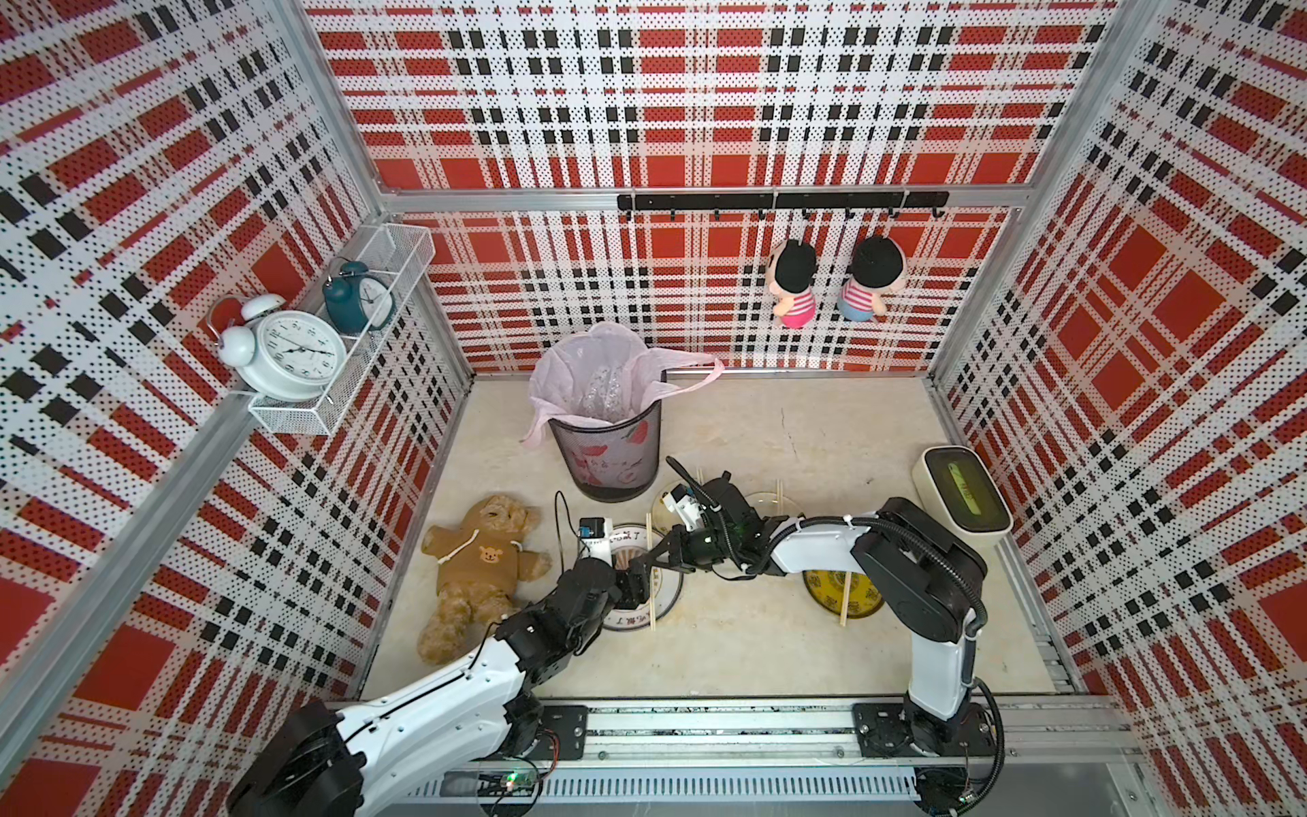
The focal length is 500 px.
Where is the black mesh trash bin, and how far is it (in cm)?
(619, 461), 89.3 cm
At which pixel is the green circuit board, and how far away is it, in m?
(521, 782), 0.703 m
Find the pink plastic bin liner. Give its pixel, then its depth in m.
(600, 375), 0.982 m
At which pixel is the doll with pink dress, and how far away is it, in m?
(792, 293), 0.991 m
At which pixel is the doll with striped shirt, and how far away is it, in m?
(860, 299), 1.006 m
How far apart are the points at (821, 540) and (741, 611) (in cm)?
34.0
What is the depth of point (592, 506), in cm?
100.5
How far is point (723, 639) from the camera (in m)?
0.85
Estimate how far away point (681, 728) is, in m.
0.77
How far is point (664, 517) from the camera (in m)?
0.97
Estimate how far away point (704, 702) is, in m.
0.79
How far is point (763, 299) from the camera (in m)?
1.13
